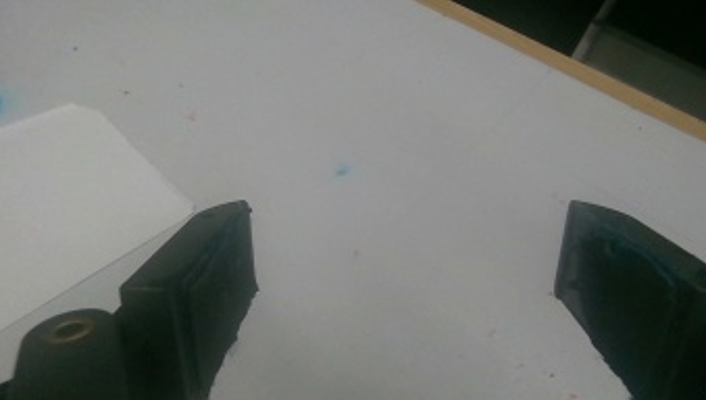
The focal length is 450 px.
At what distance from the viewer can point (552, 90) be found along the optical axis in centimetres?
38.8

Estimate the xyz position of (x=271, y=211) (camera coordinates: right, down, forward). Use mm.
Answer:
(-41, 6, 230)

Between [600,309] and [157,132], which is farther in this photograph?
[157,132]

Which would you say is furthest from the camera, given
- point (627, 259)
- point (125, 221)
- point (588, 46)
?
point (588, 46)

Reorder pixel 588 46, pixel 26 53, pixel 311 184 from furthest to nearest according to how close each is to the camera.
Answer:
pixel 588 46 > pixel 26 53 > pixel 311 184

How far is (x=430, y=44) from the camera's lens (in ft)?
1.322

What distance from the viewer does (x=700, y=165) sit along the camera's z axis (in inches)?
13.82

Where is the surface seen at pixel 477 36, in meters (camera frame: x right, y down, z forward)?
(0.121, -0.158, 0.438)

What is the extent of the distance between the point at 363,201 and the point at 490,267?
0.248ft

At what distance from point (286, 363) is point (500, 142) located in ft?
0.709

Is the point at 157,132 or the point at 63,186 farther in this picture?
the point at 157,132

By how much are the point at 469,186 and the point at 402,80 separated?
0.383 ft

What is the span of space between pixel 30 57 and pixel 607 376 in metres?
0.364

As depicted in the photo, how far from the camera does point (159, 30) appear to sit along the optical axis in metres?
0.335

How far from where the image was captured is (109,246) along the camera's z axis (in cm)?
19.9

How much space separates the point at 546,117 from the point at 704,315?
31.5cm

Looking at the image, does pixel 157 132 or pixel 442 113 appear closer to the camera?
pixel 157 132

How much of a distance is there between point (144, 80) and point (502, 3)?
163.1 cm

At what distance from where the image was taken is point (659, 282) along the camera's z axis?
2.79 inches

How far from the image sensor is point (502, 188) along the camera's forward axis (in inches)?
10.94

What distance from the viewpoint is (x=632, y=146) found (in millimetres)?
347

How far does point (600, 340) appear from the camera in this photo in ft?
0.277

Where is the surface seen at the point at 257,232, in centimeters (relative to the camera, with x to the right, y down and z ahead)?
(-4.6, 1.6, 21.9)
